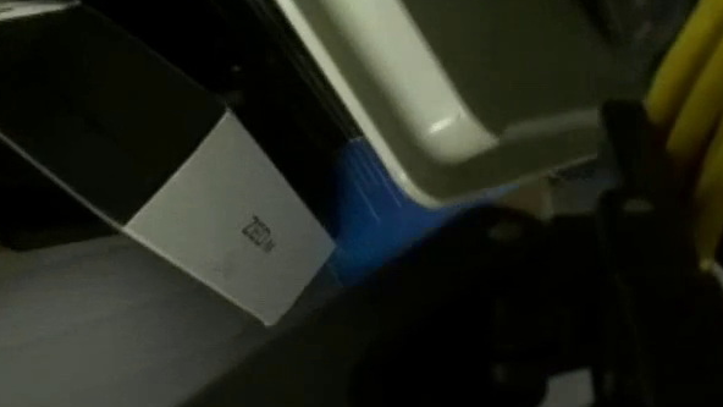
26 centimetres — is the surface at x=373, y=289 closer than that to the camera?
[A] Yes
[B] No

[A]

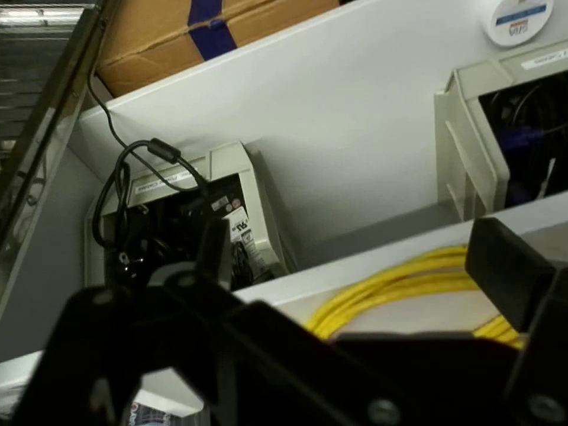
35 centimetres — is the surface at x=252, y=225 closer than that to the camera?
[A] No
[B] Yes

[A]

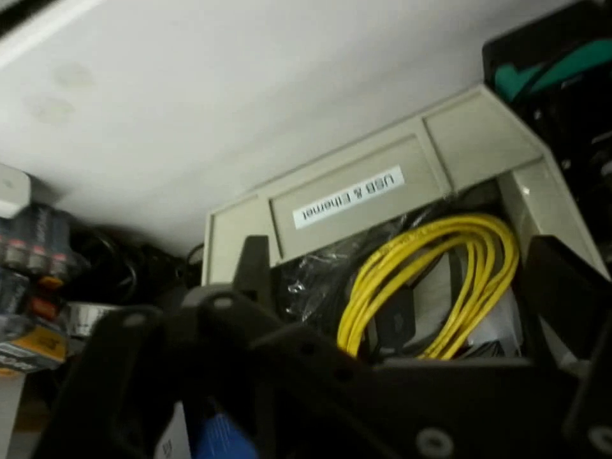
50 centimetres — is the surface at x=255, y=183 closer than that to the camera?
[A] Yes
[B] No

[A]

